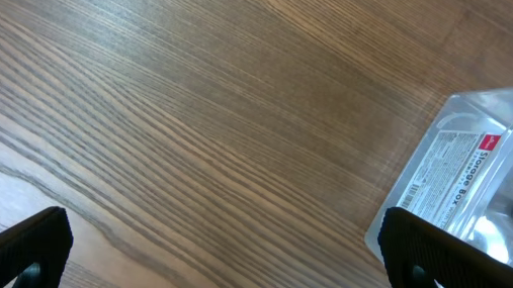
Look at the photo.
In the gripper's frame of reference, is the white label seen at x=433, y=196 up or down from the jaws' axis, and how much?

down 0.092 meters

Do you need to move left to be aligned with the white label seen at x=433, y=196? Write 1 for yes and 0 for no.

0

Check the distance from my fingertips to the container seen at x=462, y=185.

about 0.203 meters

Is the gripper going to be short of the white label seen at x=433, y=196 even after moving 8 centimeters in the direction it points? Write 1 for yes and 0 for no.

1

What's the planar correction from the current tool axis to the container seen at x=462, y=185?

right 0.159 meters, down 0.072 meters

